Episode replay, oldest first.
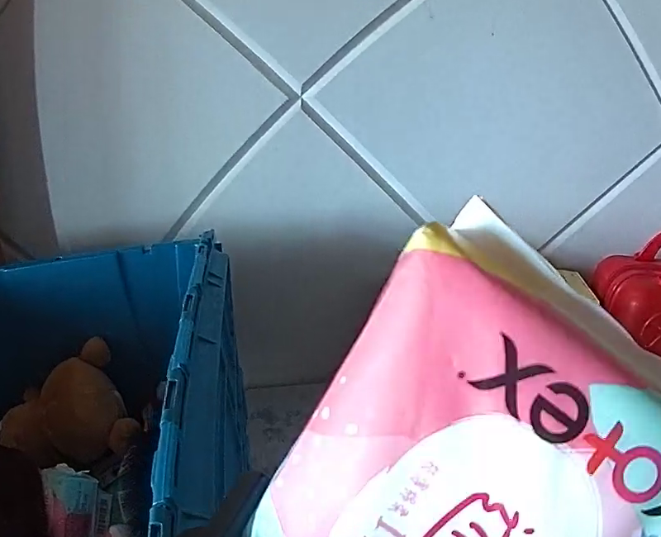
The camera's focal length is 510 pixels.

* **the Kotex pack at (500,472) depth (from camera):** 66mm
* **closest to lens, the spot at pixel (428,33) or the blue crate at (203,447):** the blue crate at (203,447)
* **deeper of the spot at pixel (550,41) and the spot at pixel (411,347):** the spot at pixel (550,41)
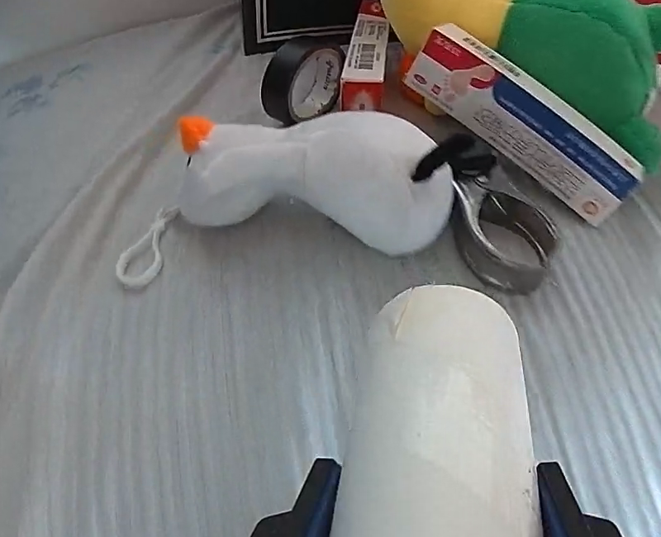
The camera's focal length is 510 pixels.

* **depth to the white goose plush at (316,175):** 217mm
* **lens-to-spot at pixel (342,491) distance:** 99mm
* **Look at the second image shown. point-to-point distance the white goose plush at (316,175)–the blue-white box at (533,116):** 114mm
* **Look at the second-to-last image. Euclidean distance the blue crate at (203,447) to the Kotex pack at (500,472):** 266mm
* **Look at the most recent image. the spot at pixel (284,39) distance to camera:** 364mm
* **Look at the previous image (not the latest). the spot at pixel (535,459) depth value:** 64mm
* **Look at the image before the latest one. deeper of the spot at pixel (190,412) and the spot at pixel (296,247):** the spot at pixel (296,247)
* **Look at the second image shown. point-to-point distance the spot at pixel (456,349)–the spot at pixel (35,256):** 228mm
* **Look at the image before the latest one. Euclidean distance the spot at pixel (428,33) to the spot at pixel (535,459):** 627mm
